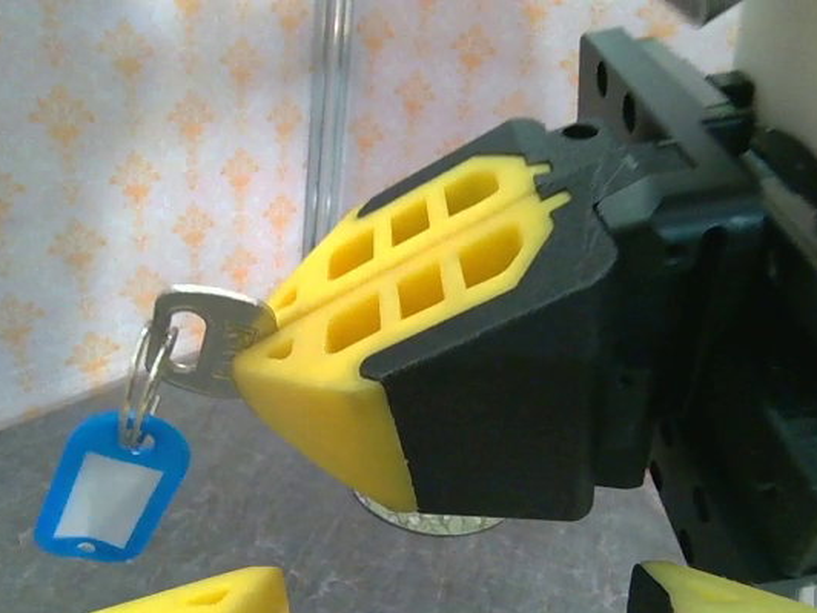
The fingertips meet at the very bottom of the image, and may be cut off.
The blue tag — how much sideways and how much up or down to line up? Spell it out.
Left by six centimetres, up by zero centimetres
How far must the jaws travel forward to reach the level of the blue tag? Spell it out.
Two centimetres
